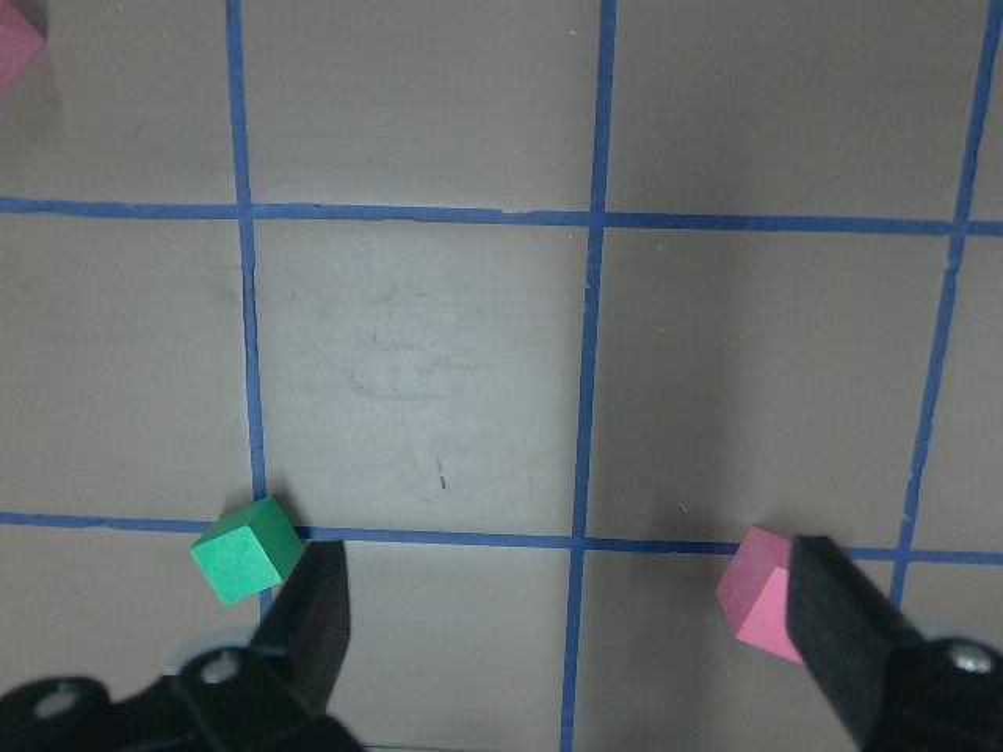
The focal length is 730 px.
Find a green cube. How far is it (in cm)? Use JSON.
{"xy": [248, 552], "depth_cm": 50.7}
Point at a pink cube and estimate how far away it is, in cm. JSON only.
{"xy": [754, 583], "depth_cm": 49.7}
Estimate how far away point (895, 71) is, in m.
0.461
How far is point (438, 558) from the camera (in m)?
0.556
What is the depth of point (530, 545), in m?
0.550
